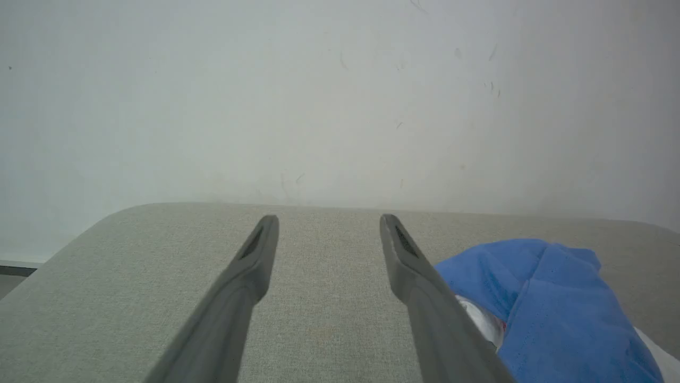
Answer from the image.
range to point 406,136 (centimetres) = 52.5
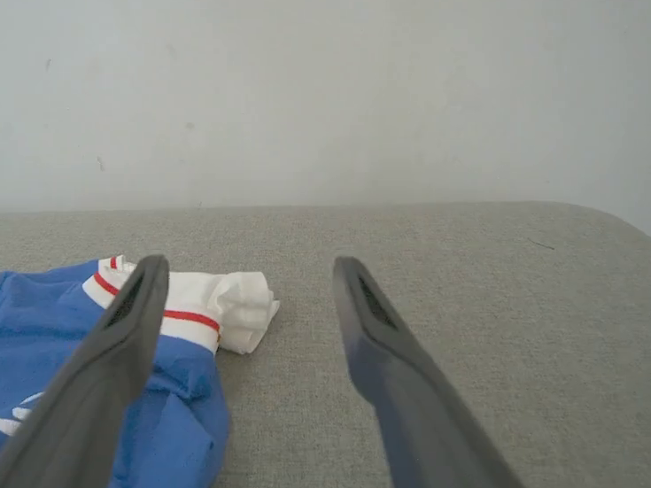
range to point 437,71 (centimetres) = 47.2
